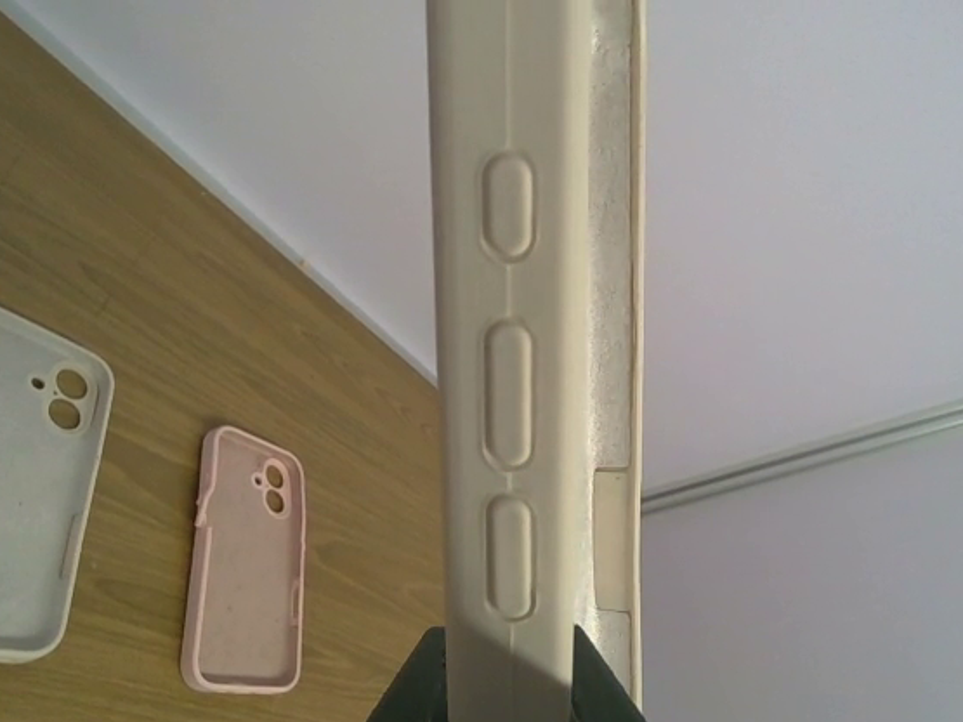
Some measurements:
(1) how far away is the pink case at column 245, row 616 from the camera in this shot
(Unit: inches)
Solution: Around 15.2in.
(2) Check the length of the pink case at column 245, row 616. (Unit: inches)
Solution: Around 6.0in.
